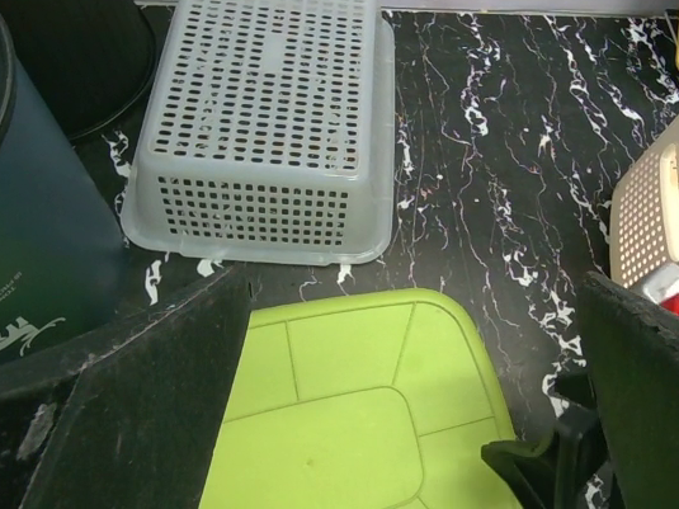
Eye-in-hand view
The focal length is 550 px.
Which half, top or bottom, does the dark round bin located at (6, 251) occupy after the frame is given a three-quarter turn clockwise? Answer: Bottom
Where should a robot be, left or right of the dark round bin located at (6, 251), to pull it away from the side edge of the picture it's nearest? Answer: Right
